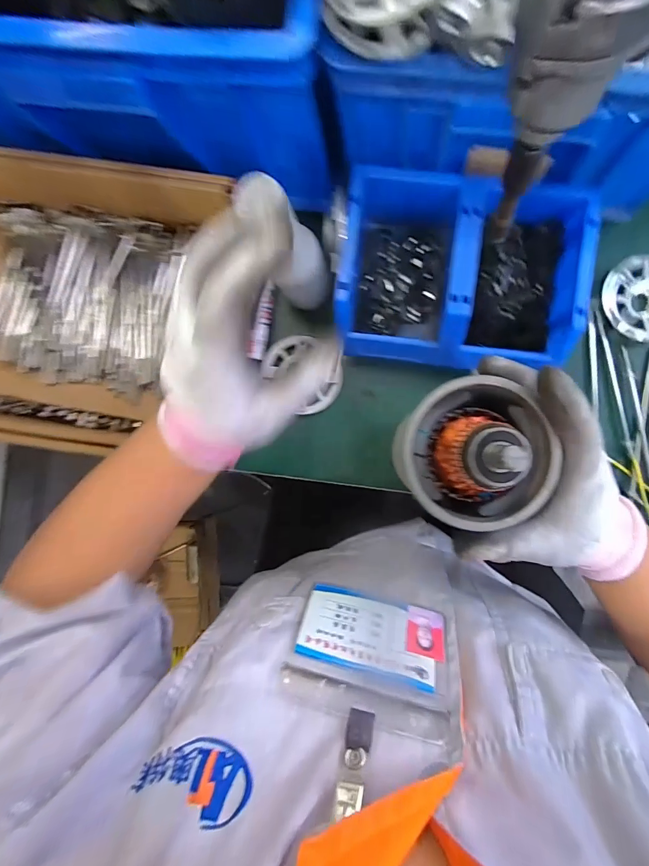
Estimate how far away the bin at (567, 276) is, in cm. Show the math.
Opposite edges: (538, 186), (538, 367)
Actual span ≈ 16.6 cm
Apparent span = 367 - 186 = 181 px
Focal length ≈ 380 px
Distance from the camera = focal length · actual span / apparent span = 380 · 16.6 / 181 = 34.9 cm
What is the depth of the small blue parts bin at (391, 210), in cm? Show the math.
Opposite edges: (393, 169), (393, 360)
Actual span ≈ 18.2 cm
Apparent span = 360 - 169 = 191 px
Distance from the camera = focal length · actual span / apparent span = 380 · 18.2 / 191 = 36.2 cm
